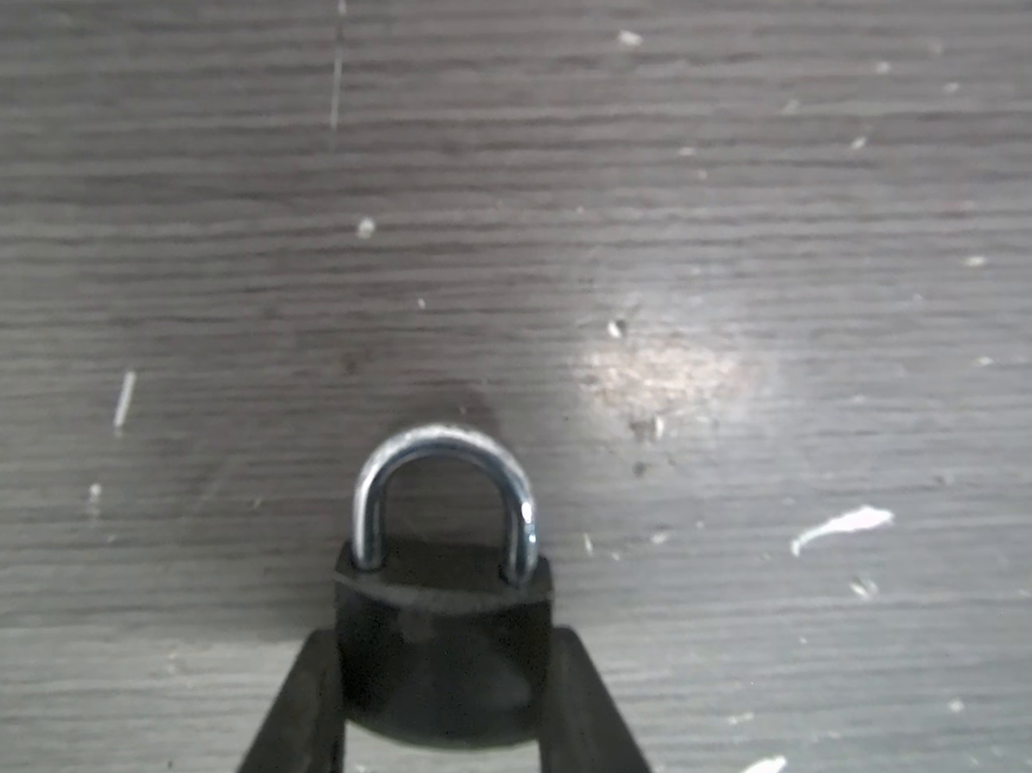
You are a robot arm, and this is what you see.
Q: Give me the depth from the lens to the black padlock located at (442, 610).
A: Approx. 8.1cm
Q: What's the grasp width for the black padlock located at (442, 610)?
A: Approx. 3.2cm
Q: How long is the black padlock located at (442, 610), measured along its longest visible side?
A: Approx. 4.7cm
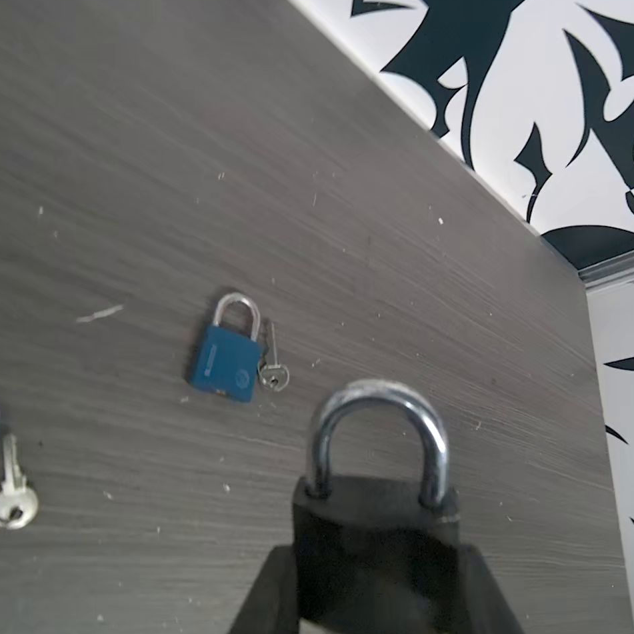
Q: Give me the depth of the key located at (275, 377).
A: Approx. 29.9cm
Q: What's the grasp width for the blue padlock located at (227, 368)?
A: Approx. 3.6cm
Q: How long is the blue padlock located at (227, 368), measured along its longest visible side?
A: Approx. 6.4cm
